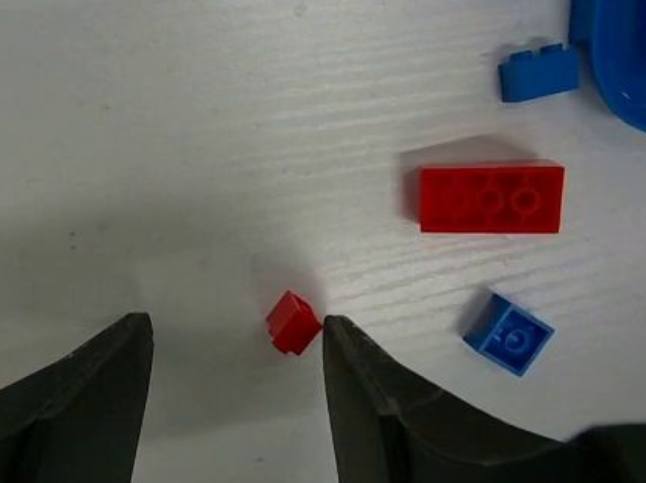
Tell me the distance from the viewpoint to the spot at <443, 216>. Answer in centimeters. 15.0cm
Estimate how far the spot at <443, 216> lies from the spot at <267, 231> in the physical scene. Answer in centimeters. 4.3cm
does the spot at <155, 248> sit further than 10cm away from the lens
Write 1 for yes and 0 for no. 1
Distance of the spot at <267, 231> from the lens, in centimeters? 15.1cm
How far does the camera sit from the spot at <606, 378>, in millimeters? 181mm
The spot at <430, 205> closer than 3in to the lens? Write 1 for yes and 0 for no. 0
